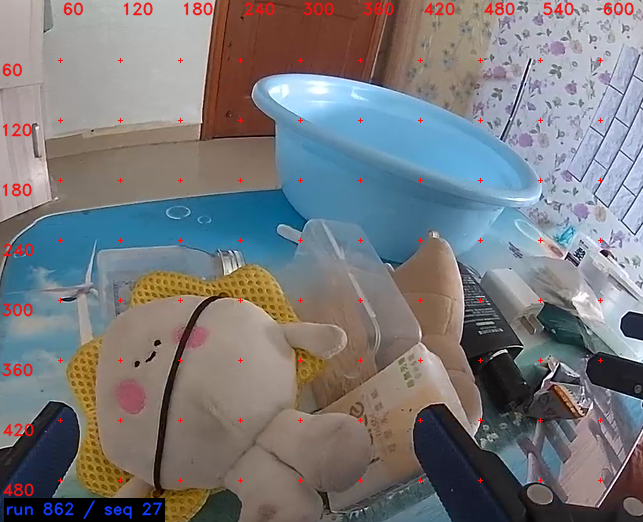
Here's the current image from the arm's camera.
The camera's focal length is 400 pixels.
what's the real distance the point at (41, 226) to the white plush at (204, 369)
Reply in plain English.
Close to 22.1 cm.
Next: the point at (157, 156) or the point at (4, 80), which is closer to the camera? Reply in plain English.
Going with the point at (4, 80).
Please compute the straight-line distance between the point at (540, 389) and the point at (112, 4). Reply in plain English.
Somewhere around 160.5 cm.
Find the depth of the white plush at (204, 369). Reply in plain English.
About 11.7 cm.
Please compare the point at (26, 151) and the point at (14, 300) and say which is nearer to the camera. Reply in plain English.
It looks like the point at (14, 300) is nearer.
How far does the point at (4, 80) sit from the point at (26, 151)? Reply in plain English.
approx 26.3 cm
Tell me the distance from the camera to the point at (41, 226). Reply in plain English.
24.3 cm, roughly.
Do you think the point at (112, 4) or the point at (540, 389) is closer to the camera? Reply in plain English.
The point at (540, 389) sits closer.
